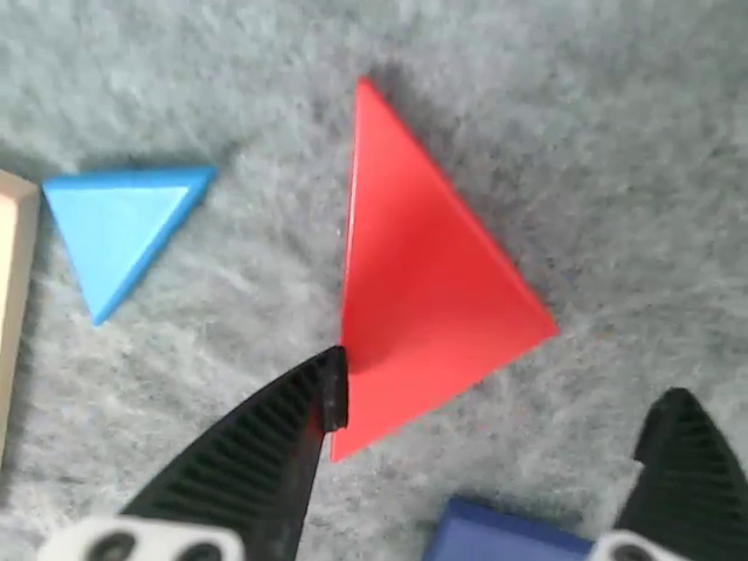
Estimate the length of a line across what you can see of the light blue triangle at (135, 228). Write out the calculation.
Actual span ≈ 2.9 cm
Edges: (67, 254), (194, 206)
Apparent span = √((194 - 67)² + (254 - 206)²) = 136 px
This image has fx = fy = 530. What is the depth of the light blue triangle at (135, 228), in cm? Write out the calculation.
Depth = focal length · actual span / apparent span = 530 · 2.9 / 136 = 11.3 cm
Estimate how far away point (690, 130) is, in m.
0.106
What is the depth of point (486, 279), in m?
0.115
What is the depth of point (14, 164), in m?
0.114
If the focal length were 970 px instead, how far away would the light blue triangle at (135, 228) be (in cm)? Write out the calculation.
Depth = focal length · actual span / apparent span = 970 · 2.9 / 136 = 20.7 cm
